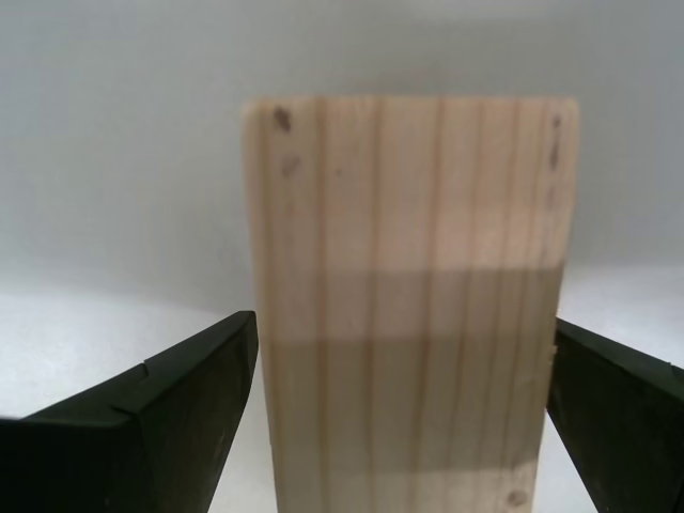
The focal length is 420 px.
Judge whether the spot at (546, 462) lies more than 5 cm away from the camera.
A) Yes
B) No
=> A) Yes
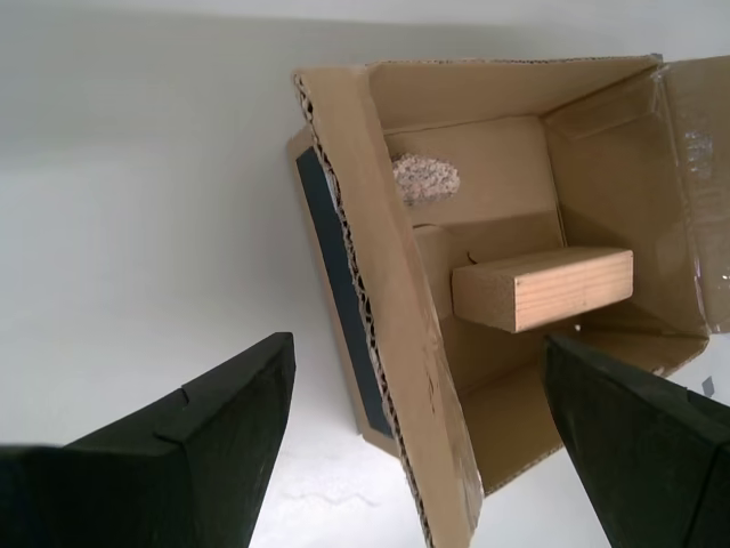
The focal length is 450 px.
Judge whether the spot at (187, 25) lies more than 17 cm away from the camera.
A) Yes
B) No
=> A) Yes
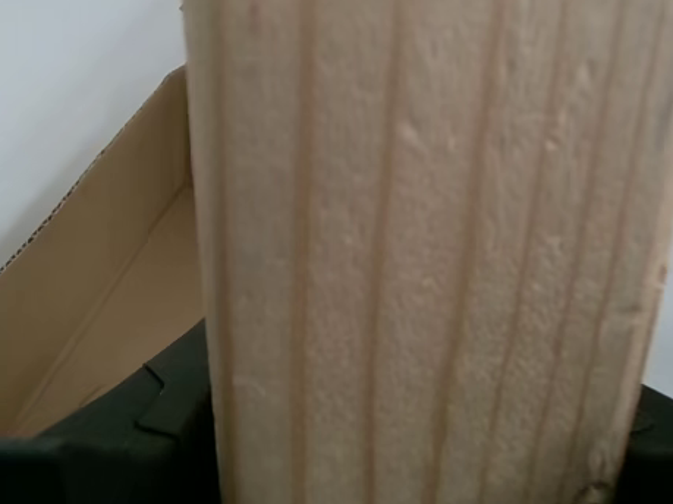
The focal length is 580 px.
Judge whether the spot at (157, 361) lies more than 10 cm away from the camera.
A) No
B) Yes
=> A) No
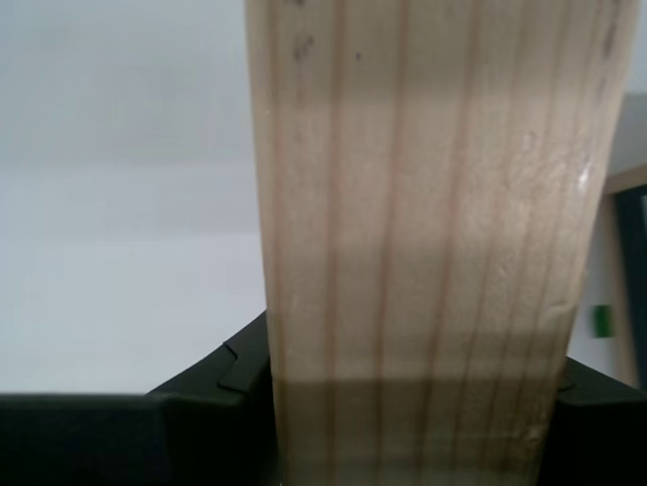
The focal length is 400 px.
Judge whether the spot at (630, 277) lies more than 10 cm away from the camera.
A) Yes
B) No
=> A) Yes
